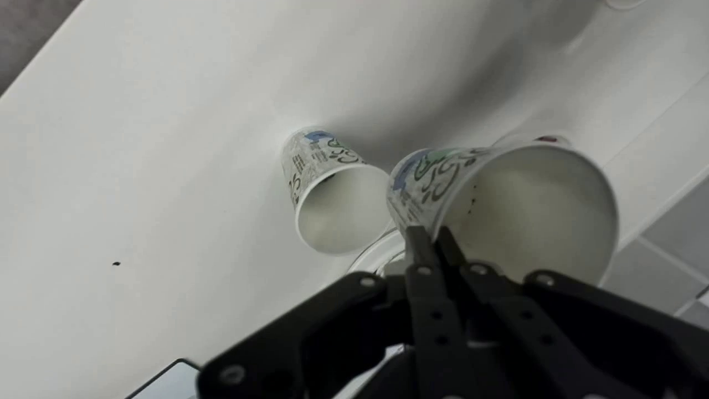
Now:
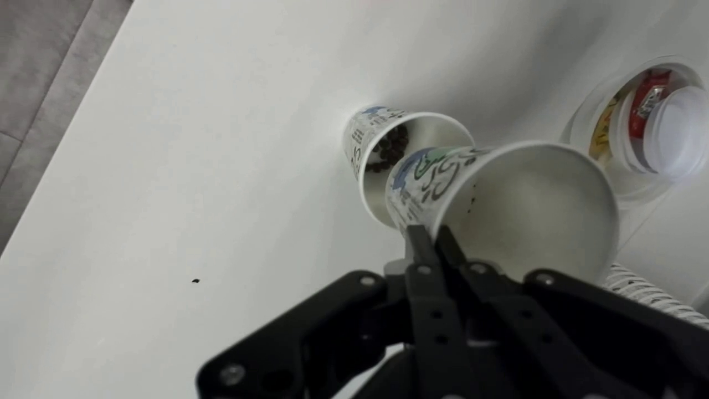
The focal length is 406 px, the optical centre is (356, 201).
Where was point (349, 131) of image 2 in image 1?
[290, 151]
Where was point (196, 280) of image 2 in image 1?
[116, 263]
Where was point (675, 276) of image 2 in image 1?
hidden
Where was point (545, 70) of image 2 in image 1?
[464, 119]
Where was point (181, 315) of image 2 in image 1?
[95, 295]
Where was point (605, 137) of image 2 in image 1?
hidden
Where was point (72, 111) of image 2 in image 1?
out of view
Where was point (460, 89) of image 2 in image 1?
[392, 125]
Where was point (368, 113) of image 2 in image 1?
[309, 139]
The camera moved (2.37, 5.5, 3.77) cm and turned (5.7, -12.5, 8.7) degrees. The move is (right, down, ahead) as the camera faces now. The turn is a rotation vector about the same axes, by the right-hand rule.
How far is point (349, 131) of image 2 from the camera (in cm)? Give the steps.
Same point in image 1: (290, 151)
Lens distortion: small
Without the rotation = (290, 151) rotated by (-5.7, 12.5, -8.7) degrees = (375, 196)
Parallax in y = 196 - 131 = 65 px
Pixels from centre = 196 - 201 = -5 px
Depth = (focal length * move down - pixels from centre * move ahead) / parallax = (406 * 5.5 - (-5) * 3.77) / 65 = (2233 - (-18.85)) / 65 = 2251.85 / 65 = 34.6 cm
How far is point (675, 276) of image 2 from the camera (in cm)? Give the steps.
Same point in image 1: hidden, so can't triangulate
Depth: about 56.4 cm
